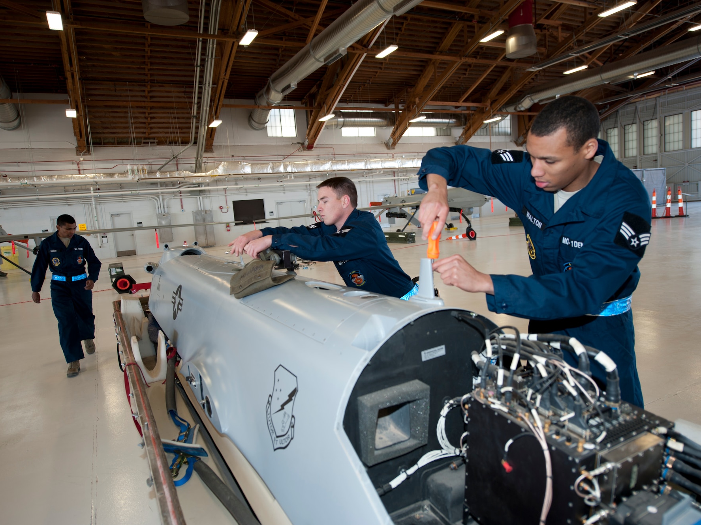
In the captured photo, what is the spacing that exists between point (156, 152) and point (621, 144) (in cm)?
2694

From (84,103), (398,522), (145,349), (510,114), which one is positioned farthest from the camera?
(510,114)

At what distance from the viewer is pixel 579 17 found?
55.5ft

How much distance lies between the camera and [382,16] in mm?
9330

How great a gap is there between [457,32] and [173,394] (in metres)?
16.6

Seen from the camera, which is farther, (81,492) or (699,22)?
(699,22)

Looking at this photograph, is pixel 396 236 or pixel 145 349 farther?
pixel 396 236

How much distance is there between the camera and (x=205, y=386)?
2473 mm

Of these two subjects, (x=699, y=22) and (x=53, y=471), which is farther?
(x=699, y=22)

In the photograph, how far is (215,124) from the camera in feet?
53.1

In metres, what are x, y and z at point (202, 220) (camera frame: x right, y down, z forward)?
(-7.25, -2.05, 20.42)

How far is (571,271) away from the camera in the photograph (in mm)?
1471

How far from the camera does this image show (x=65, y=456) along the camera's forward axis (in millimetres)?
3121

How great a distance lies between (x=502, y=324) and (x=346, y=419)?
4012 millimetres

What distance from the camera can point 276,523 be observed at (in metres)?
1.86

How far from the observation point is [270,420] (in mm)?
1894

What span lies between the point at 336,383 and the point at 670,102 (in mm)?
30223

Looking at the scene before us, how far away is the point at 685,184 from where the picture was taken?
2387 centimetres

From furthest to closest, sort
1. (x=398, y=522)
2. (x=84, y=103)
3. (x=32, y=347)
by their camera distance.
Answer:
(x=84, y=103)
(x=32, y=347)
(x=398, y=522)

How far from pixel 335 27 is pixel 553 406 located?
11.4 metres

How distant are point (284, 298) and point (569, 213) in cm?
144

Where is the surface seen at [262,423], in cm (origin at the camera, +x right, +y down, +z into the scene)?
(-42, 76, 196)

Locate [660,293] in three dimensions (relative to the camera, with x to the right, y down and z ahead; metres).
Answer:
(4.50, 0.46, 6.13)
